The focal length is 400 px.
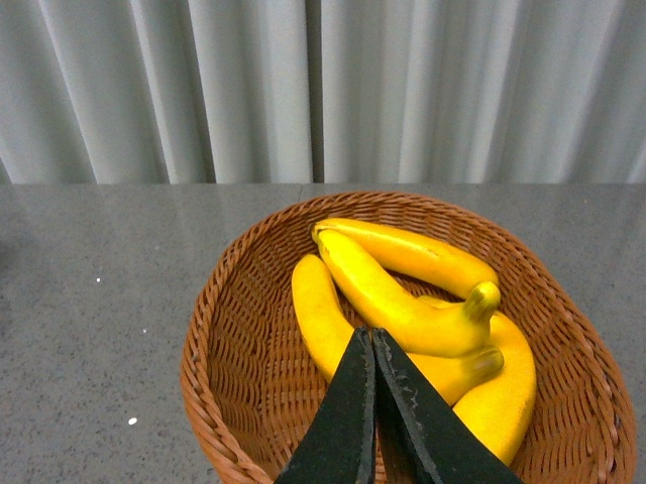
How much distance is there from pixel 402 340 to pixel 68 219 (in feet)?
1.61

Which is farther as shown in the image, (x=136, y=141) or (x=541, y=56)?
(x=136, y=141)

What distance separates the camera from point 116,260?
450 millimetres

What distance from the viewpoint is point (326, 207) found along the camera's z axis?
418 millimetres

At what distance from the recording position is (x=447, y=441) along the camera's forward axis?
0.203 ft

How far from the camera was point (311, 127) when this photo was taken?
622mm

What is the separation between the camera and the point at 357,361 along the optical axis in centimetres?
8.4

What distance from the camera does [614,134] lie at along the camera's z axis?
61.0 centimetres

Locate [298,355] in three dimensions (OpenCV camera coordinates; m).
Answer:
(-0.019, 0.084, 0.310)

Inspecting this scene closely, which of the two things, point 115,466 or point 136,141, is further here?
point 136,141

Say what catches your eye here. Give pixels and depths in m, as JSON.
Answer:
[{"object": "yellow bananas", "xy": [404, 301], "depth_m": 0.299}]

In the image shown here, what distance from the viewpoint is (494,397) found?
227 millimetres

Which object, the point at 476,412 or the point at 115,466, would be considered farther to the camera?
the point at 115,466

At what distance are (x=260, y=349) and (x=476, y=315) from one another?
0.16 meters

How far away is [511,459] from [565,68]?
0.56 metres

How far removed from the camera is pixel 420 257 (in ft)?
1.20

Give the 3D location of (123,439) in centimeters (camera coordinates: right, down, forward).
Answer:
(-13.2, 12.7, 26.3)

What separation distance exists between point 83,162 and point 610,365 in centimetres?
74.9
